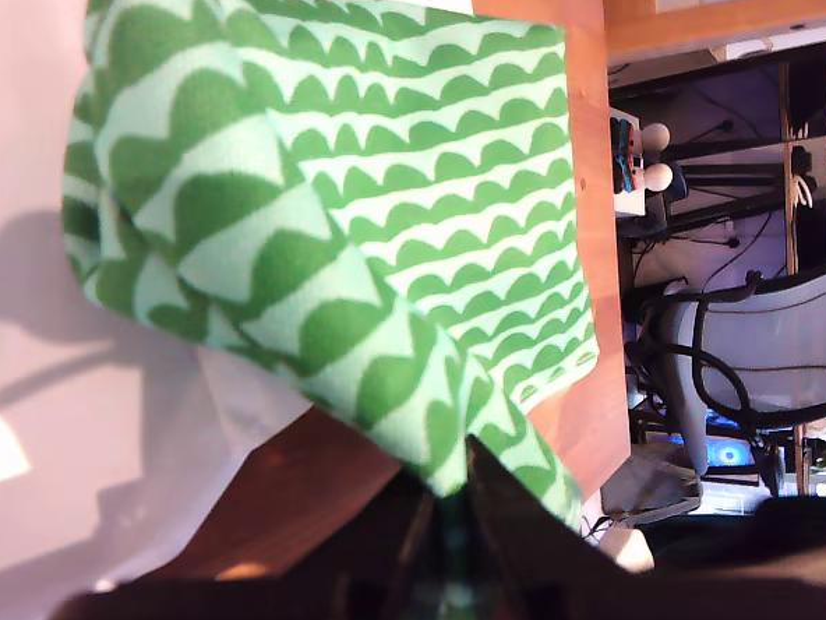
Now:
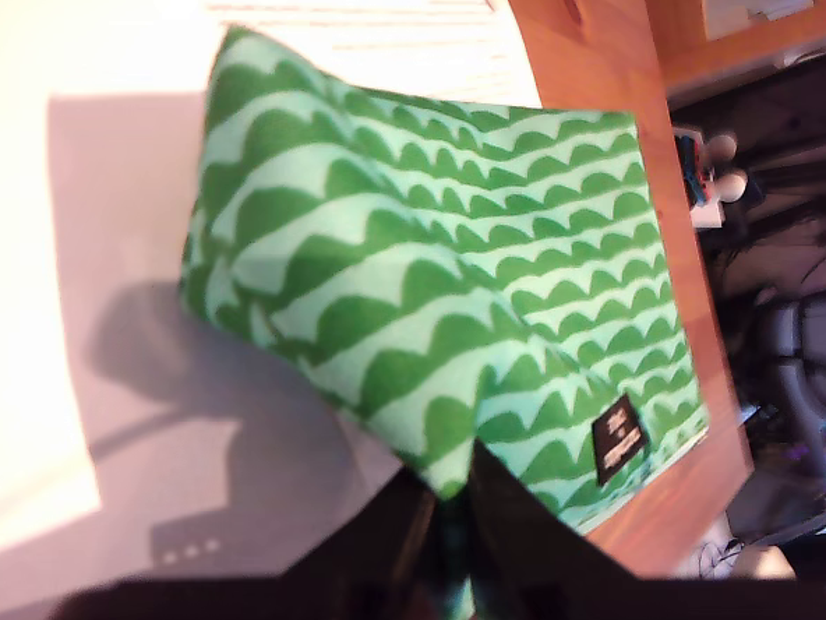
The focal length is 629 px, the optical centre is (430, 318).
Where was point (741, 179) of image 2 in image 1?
[669, 170]
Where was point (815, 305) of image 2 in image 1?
[718, 300]
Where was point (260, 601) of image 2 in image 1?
on the gripper
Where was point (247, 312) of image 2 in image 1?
moved
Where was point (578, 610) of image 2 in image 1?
on the gripper
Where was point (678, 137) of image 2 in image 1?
[615, 118]
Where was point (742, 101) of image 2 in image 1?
[682, 95]
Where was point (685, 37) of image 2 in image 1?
[635, 5]
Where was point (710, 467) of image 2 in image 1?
[593, 445]
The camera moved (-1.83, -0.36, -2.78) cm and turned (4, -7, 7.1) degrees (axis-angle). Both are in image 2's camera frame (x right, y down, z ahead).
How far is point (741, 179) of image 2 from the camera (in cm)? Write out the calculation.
Match in image 1: (669, 170)
Lens distortion: small
Without the rotation = (669, 170) rotated by (-4, 7, -7.1) degrees = (738, 175)
Shift in y = 175 − 179 = -4 px, too small to triangulate
Depth by eye ≈ 191.8 cm
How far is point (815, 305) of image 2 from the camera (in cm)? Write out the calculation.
Match in image 1: (718, 300)
Lens distortion: small
Without the rotation = (718, 300) rotated by (-4, 7, -7.1) degrees = (814, 301)
Shift in y = 301 − 305 = -4 px, too small to triangulate
Depth by eye ≈ 200.6 cm
